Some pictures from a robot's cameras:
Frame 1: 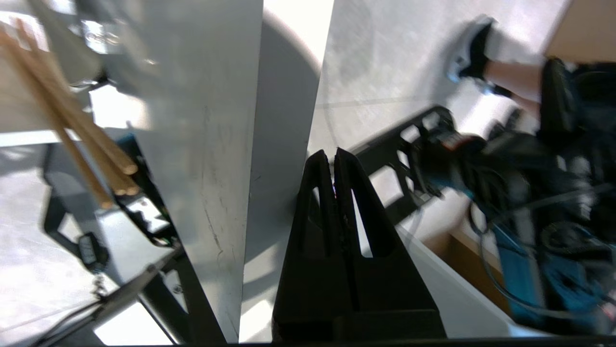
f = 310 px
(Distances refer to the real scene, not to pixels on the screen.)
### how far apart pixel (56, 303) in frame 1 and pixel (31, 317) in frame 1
My estimate is 6.7 cm.

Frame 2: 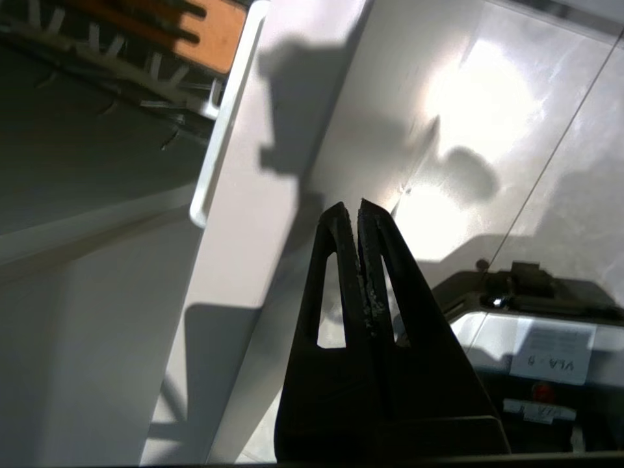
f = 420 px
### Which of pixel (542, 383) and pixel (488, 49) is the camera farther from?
That would be pixel (488, 49).

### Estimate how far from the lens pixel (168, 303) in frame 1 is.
The camera is 35.1 cm from pixel (168, 303) in frame 1.

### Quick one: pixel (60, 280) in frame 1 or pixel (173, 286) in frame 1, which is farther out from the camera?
Pixel (60, 280) in frame 1 is deeper.

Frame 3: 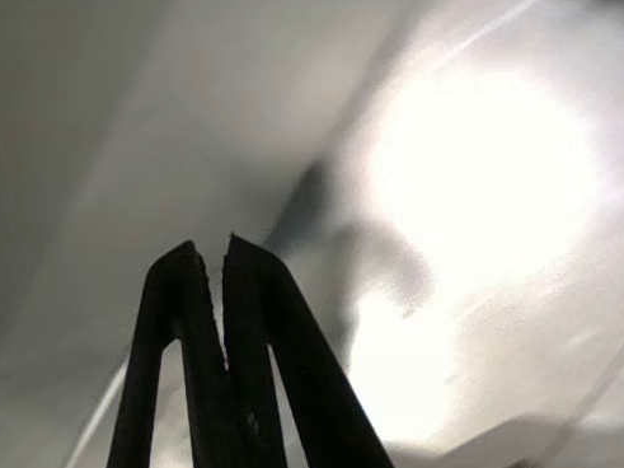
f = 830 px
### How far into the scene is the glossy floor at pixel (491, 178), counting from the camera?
Somewhere near 95.5 cm.

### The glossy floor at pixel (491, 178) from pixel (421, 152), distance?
7.9 cm

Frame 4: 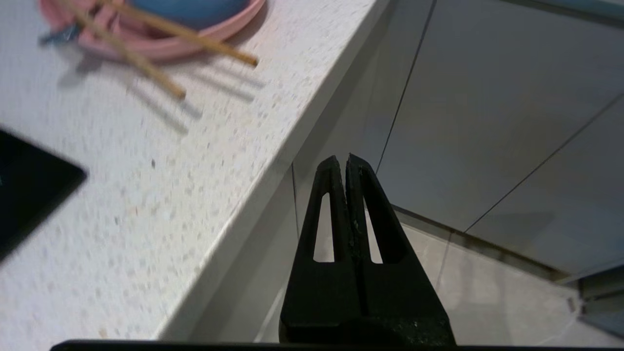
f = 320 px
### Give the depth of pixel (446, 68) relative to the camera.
The depth is 58.3 cm.

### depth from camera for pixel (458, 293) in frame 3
Roughly 96.1 cm from the viewpoint.

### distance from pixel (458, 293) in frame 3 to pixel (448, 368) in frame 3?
It comes to 8.5 cm.

